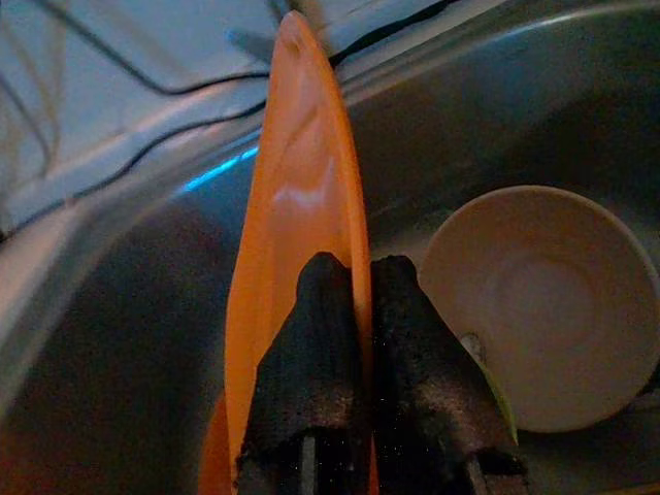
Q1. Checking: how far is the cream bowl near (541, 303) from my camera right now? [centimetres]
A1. 30.6 centimetres

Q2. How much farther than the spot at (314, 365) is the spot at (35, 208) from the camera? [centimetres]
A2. 40.1 centimetres

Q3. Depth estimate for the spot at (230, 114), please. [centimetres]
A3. 42.6 centimetres

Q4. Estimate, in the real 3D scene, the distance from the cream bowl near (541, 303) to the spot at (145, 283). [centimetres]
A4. 33.4 centimetres

